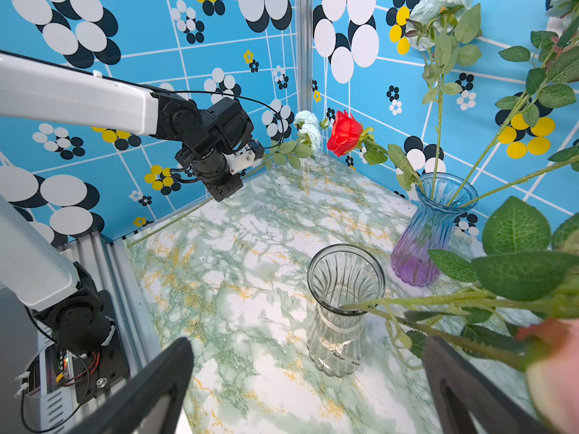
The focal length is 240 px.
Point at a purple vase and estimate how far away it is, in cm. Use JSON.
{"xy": [431, 225], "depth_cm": 43.9}
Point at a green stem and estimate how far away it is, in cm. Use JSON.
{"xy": [559, 165], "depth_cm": 29.0}
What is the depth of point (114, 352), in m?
0.439
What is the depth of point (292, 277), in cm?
55.8
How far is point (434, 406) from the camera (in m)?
0.393
